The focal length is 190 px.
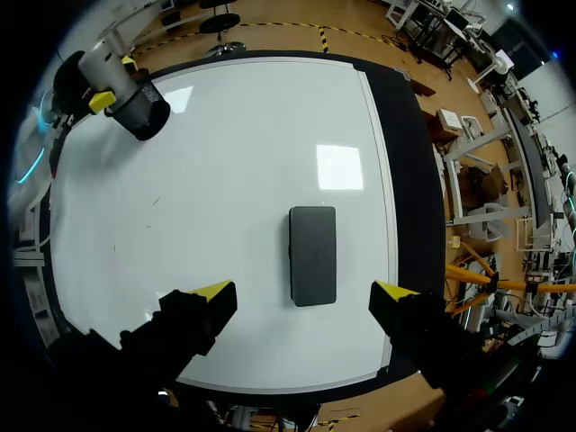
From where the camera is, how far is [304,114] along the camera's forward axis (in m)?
0.252

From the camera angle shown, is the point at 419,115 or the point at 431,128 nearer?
the point at 419,115

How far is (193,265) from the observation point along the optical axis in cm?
21.4

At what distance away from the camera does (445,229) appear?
0.266m

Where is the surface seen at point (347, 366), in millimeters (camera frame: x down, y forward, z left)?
(235, 220, -76)

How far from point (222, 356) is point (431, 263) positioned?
0.359m

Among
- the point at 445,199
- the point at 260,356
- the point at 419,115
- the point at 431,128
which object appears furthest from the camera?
the point at 445,199

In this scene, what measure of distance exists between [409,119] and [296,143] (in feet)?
0.749

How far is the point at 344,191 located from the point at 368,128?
0.118 m

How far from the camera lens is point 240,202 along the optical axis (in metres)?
0.230

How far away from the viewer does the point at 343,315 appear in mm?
229

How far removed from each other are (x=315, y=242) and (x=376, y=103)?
0.270m

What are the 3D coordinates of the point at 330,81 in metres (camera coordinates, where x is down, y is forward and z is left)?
(-0.235, 0.267, -0.055)

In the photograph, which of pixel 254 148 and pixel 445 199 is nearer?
pixel 254 148

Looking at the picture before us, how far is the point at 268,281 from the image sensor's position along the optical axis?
8.79 inches

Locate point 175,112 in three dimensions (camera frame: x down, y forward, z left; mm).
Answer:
(-172, 231, 205)

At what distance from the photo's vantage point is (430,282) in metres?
0.251

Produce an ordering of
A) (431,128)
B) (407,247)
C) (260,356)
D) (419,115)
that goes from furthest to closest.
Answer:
(431,128) → (419,115) → (407,247) → (260,356)

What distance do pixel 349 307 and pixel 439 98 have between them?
1.643 metres

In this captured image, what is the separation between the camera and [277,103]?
0.250 metres

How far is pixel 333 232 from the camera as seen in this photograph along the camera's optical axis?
0.193 metres

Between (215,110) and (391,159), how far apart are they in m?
0.282

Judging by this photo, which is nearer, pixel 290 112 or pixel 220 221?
pixel 220 221
